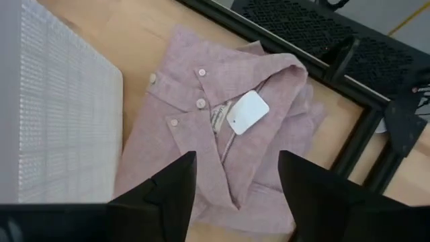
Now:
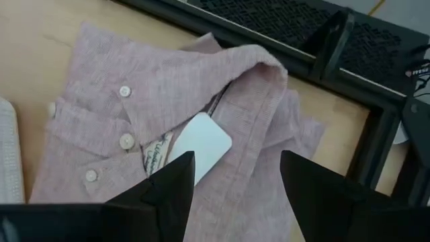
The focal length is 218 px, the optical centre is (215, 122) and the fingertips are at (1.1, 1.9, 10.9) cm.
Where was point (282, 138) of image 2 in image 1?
[299, 112]
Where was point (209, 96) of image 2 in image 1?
[259, 81]
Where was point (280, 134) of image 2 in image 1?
[298, 109]
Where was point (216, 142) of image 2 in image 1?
[259, 108]
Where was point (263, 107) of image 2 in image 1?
[290, 92]
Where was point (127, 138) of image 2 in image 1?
[201, 101]
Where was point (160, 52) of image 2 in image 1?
[226, 50]
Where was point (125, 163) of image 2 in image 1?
[198, 117]
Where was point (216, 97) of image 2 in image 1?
[262, 82]
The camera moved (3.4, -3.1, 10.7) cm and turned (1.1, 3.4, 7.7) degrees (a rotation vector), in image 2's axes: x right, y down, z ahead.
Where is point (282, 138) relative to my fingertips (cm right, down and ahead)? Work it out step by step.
Same point in image 1: (299, 112)
Lens distortion: small
Corrected for the turn = (299, 112) rotated by (-1.1, -3.4, -7.7) degrees = (283, 106)
Shift in y = 106 - 138 = -32 px
Pixels from centre = 106 - 122 = -16 px
Depth = (focal length * move down - pixels from centre * move ahead) / shift = (218 * (-3.1) - (-16) * 10.7) / (-32) = (-675.8 - (-171.2)) / (-32) = -504.6 / (-32) = 15.8 cm
Right of the camera = (x - centre x) * depth / focal length = (282 - 215) * 15.8 / 218 = 4.9 cm
Down from the camera = (y - centre y) * depth / focal length = (138 - 122) * 15.8 / 218 = 1.2 cm
Offset = (right, down, depth) - fingertips = (4.9, 1.2, 15.8) - (1.1, 1.9, 10.9) = (3.8, -0.7, 4.9) cm
If I closed now, would that point be between the fingertips? no
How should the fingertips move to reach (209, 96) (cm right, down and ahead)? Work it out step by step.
Same point in image 1: (259, 81)
Lens distortion: small
Corrected for the turn = (259, 81) rotated by (-1.1, -3.4, -7.7) degrees = (240, 81)
Shift in x = 240 - 209 = 31 px
Pixels from centre = 240 - 215 = 25 px
Depth = (focal length * move right - pixels from centre * move ahead) / shift = (218 * 3.4 - 25 * 10.7) / 31 = (741.2 - 267.5) / 31 = 473.7 / 31 = 15.3 cm
Right of the camera = (x - centre x) * depth / focal length = (209 - 215) * 15.3 / 218 = -0.4 cm
Down from the camera = (y - centre y) * depth / focal length = (96 - 122) * 15.3 / 218 = -1.8 cm
Offset = (right, down, depth) - fingertips = (-0.4, -1.8, 15.3) - (1.1, 1.9, 10.9) = (-1.5, -3.7, 4.4) cm
If I closed now, would that point be between the fingertips? no
